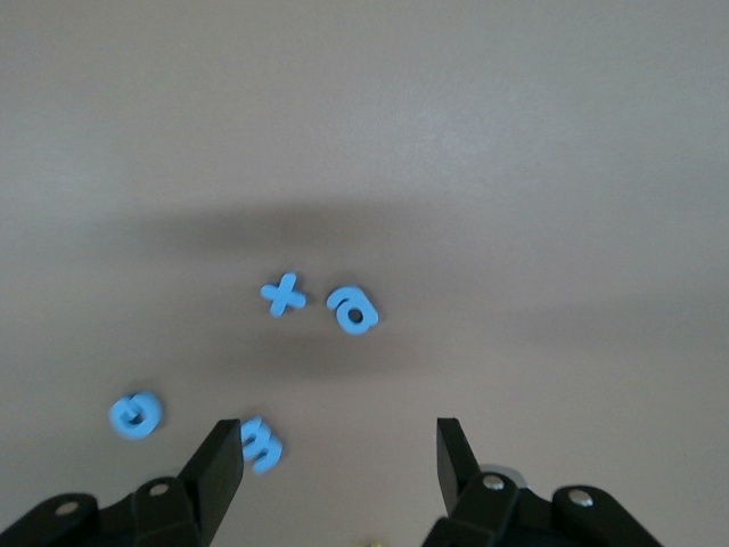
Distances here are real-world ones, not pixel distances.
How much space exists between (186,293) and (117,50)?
0.512 ft

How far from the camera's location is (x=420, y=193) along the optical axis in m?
0.282

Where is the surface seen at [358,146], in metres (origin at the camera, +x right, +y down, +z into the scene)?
(-0.006, -0.081, 0.276)

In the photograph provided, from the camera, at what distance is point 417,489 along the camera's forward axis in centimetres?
32.7

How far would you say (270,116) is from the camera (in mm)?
274

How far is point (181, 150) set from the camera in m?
0.279

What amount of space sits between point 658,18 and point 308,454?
361 millimetres

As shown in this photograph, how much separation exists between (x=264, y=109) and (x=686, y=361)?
1.079 ft

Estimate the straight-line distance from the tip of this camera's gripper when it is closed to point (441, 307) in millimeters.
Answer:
151

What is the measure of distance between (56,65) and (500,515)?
13.20 inches

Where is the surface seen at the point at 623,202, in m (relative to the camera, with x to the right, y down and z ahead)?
(0.164, -0.047, 0.280)

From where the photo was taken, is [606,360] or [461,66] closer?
[461,66]

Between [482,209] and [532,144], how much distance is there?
0.050m

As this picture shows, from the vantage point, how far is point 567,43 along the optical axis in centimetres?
26.1

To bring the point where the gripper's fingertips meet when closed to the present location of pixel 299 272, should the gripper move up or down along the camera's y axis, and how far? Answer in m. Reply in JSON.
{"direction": "up", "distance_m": 0.061}

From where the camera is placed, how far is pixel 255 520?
335 millimetres

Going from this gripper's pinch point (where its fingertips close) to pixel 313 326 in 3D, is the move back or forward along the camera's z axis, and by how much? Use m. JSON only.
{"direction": "forward", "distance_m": 0.138}

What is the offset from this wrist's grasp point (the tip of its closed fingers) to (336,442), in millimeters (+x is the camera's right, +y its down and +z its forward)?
(-11, 62, 156)

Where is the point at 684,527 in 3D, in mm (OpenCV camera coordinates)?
(238, 189, 329)

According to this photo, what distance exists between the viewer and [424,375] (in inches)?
12.11

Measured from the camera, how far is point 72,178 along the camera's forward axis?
284 millimetres

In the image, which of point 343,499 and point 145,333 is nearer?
point 145,333

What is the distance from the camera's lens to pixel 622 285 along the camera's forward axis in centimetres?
29.1

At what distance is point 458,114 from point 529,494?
0.222m

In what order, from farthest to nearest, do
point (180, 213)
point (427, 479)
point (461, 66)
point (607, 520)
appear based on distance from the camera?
point (427, 479) → point (180, 213) → point (461, 66) → point (607, 520)

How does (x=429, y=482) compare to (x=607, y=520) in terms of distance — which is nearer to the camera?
(x=607, y=520)

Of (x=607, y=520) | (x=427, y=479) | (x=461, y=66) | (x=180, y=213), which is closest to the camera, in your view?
(x=607, y=520)
